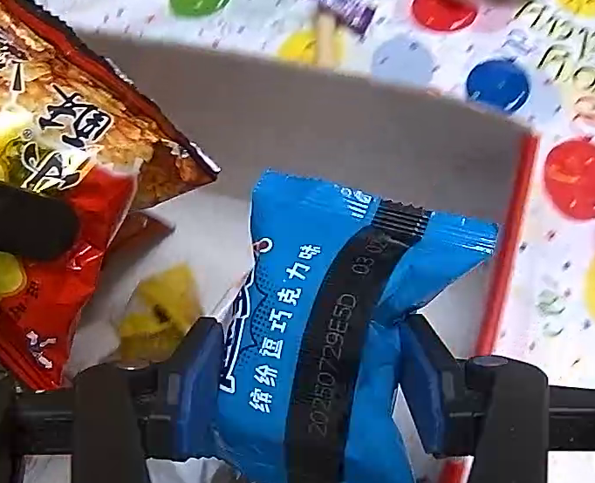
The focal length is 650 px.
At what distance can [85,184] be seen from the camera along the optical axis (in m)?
0.186

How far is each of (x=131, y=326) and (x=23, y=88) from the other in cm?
12.9

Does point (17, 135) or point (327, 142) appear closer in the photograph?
point (17, 135)

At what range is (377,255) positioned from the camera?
0.141 meters

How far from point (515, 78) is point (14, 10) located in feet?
0.930

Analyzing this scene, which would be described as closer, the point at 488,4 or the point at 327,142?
the point at 327,142

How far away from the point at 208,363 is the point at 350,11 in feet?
1.066

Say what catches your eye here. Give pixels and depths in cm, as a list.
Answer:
- yellow wrapper (160,302): 27.4 cm
- purple-wrapped stick (339,13): 39.0 cm

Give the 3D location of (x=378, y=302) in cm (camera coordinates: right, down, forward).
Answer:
(1.7, 1.3, 13.4)

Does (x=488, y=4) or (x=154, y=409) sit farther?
(x=488, y=4)

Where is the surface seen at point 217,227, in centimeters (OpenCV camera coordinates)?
(-4.2, -0.7, 34.0)

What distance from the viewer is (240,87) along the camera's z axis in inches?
10.55

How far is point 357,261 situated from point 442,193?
15.1 cm

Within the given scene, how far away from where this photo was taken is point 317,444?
5.11 inches

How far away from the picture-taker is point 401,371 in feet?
0.425

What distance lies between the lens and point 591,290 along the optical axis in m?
0.304

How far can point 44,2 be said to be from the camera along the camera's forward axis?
443mm

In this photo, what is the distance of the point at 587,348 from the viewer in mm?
291
